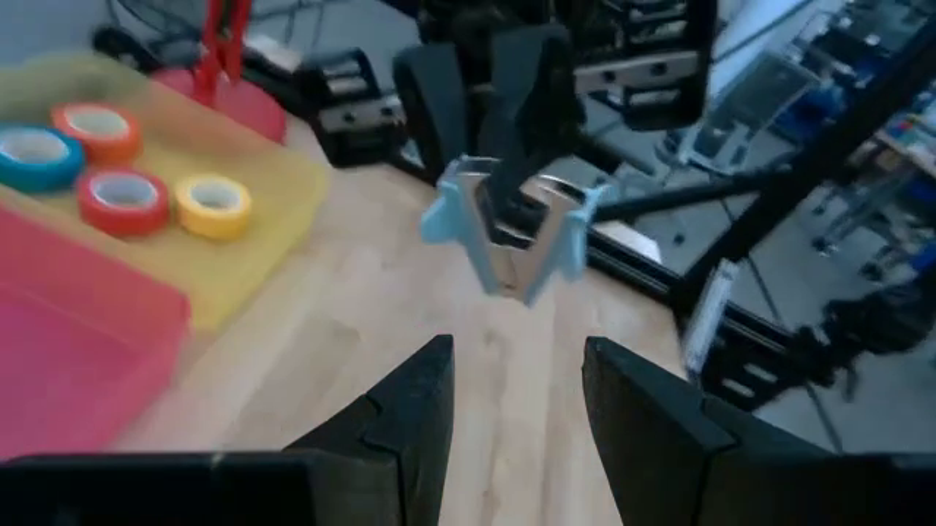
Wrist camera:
Along the camera's depth axis, the pale blue staple remover relative to the small yellow tape roll is closer.
Horizontal move in the image needed to bring the pale blue staple remover to the small yellow tape roll: left.
